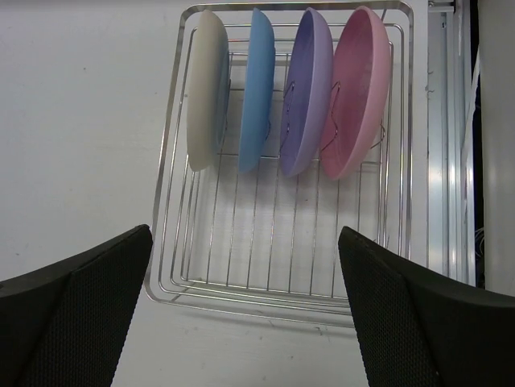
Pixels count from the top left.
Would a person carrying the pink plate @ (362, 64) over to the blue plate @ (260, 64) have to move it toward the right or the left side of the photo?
Left.
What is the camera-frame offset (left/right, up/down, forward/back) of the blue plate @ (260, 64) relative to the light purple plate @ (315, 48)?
Left: 0.053 m / down: 0.010 m / forward: 0.012 m.
